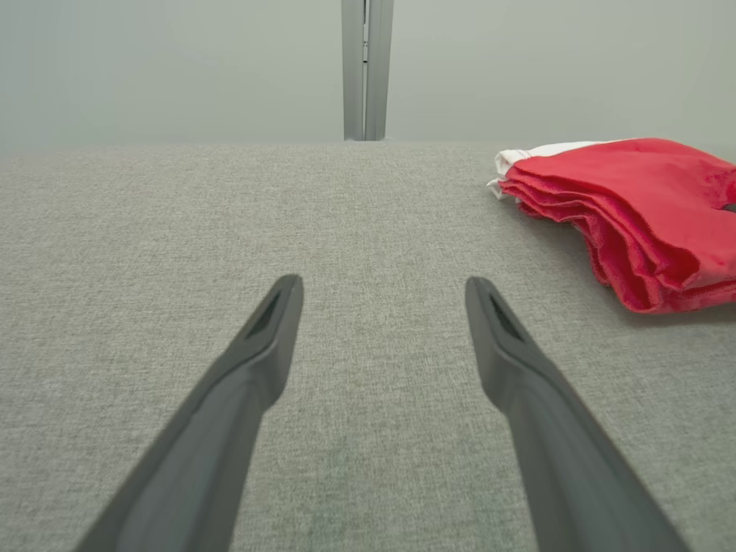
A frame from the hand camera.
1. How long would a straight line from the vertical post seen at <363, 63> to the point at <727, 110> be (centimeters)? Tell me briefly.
Best guess: 74.8cm.
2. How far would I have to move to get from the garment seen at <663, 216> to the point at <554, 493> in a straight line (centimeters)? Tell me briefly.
Close to 17.8cm.
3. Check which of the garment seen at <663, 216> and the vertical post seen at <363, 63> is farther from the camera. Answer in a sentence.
The vertical post is deeper.
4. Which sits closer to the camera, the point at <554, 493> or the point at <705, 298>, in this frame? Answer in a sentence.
That would be the point at <554, 493>.
